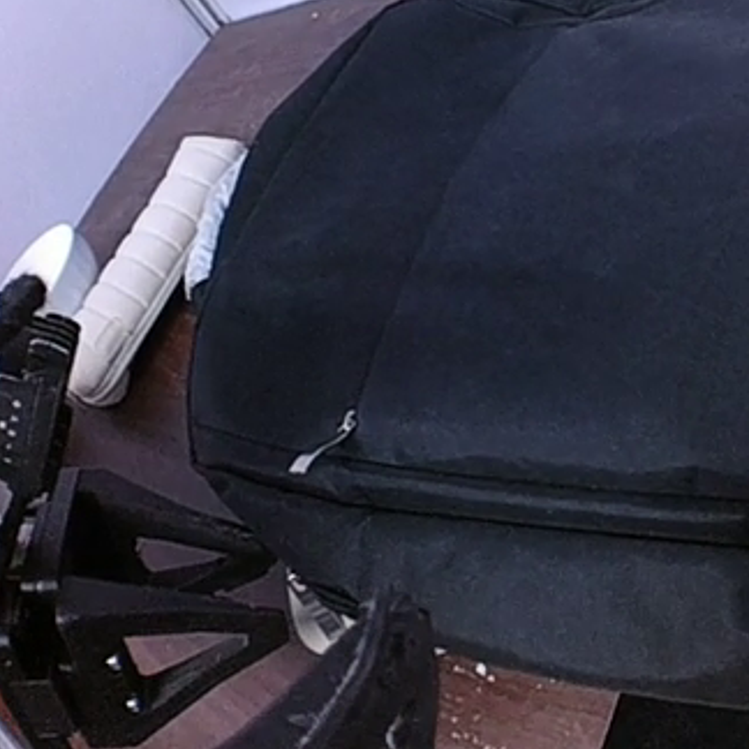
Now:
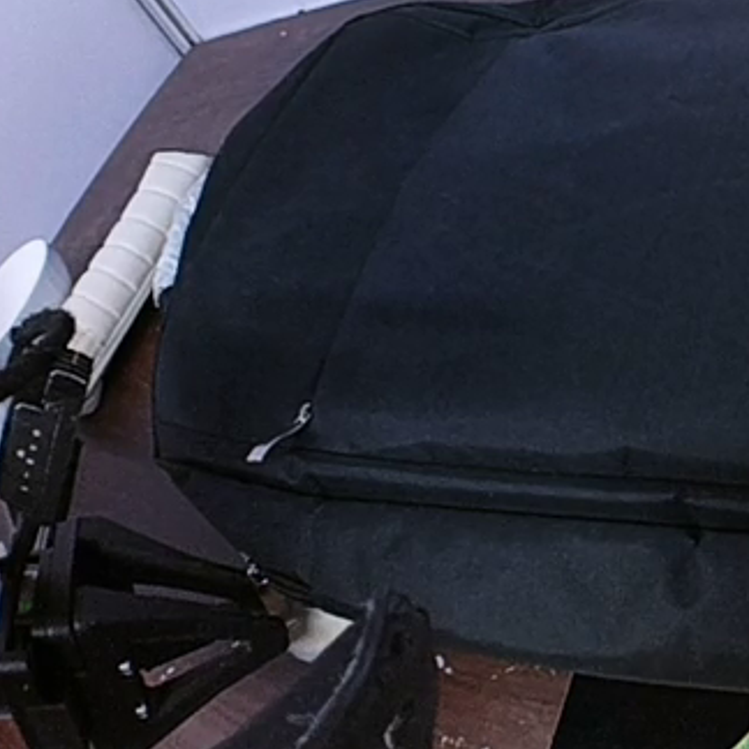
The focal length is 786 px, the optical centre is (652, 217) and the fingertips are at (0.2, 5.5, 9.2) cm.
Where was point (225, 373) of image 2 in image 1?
[265, 376]
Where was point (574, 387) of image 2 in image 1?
[637, 402]
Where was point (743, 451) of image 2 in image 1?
out of view
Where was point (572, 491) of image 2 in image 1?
[635, 510]
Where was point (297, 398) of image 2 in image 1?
[341, 405]
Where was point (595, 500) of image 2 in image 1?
[659, 520]
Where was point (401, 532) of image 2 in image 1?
[453, 548]
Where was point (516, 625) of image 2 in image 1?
[574, 646]
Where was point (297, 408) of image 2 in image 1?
[341, 415]
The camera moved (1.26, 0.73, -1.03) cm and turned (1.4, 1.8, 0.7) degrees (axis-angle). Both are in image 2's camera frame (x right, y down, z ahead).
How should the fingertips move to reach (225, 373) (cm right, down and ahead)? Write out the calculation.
In image 1: (265, 376)
Lens distortion: too large to triangulate
Depth ≈ 28.0 cm
Right of the camera ≈ -17.2 cm
Down from the camera ≈ 6.3 cm
Offset = (right, down, depth) - fingertips = (-17.2, 6.3, 28.0) - (0.2, 5.5, 9.2) = (-17.4, 0.8, 18.8) cm
If I closed now, would that point be between the fingertips? no
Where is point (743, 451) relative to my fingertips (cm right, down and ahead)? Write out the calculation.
In image 1: out of view, so can't triangulate
Depth ≈ 19.7 cm
Right of the camera ≈ 2.4 cm
Down from the camera ≈ 6.1 cm
Offset = (right, down, depth) - fingertips = (2.4, 6.1, 19.7) - (0.2, 5.5, 9.2) = (2.2, 0.6, 10.5) cm
If I closed now, would that point be between the fingertips? no
